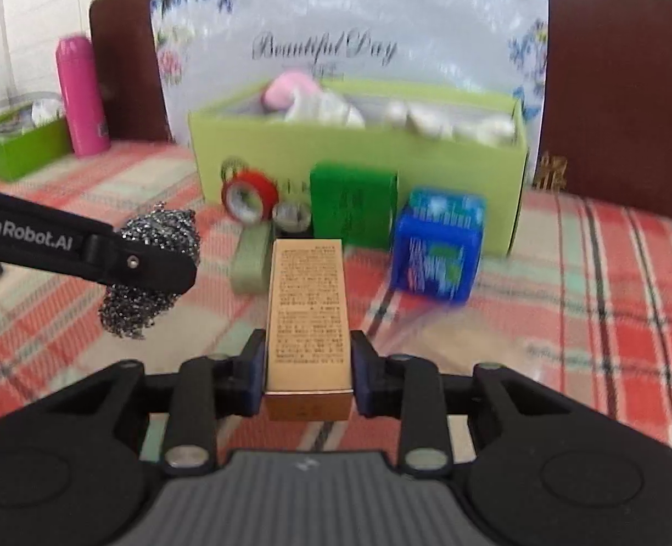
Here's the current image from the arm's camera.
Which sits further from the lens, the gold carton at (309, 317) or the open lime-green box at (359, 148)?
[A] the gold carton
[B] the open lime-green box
[B] the open lime-green box
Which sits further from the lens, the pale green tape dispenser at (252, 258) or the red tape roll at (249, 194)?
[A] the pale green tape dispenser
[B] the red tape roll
[B] the red tape roll
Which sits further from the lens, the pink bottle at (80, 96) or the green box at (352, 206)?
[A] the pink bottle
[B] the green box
[A] the pink bottle
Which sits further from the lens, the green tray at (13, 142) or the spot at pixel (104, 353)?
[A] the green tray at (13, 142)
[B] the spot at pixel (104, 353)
[A] the green tray at (13, 142)
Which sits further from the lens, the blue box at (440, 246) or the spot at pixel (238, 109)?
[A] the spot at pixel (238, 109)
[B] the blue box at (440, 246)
[A] the spot at pixel (238, 109)
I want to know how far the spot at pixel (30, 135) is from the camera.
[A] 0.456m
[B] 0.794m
[A] 0.456m
